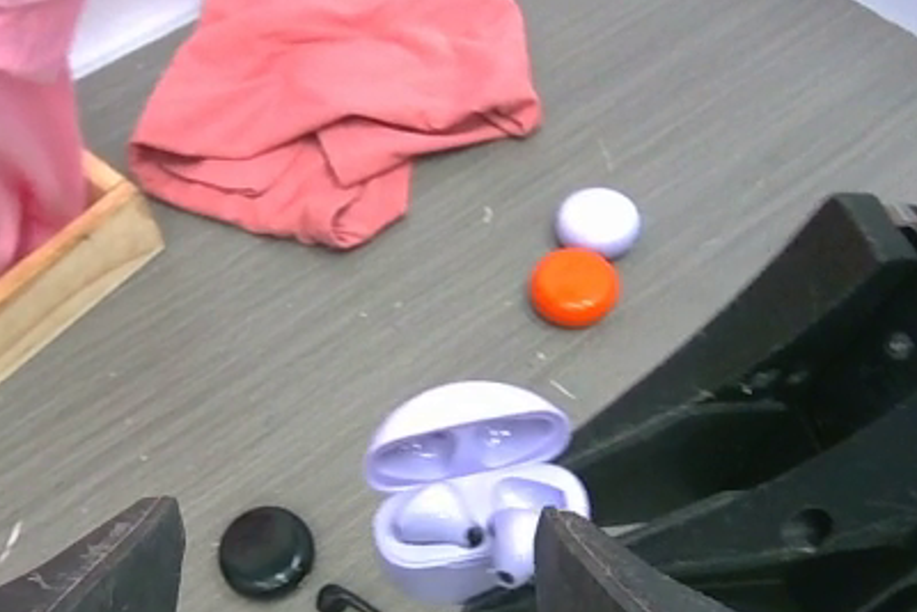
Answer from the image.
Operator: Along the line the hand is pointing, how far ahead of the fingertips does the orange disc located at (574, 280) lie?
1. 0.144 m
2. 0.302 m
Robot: 2. 0.302 m
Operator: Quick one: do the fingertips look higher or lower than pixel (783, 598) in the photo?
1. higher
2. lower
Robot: 1. higher
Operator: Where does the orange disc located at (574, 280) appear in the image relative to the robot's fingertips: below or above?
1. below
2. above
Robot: 2. above
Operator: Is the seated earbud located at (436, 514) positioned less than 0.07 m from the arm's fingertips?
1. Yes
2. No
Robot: 1. Yes
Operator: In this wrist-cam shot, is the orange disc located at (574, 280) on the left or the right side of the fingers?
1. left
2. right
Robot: 2. right
